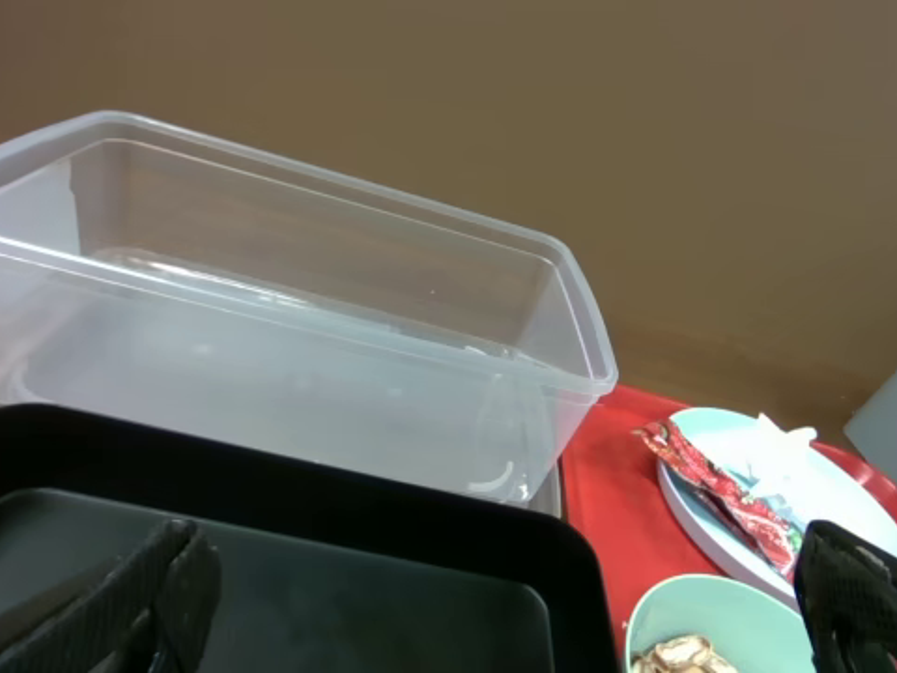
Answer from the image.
From the jaws, the shallow black rectangular tray @ <391, 576> is off to the left as seen in the photo.
Since the shallow black rectangular tray @ <391, 576> won't move, the light blue bowl @ <707, 606> must go to the left in the image to meet it.
best vertical move in the frame to get away from the light blue bowl @ <707, 606>: up
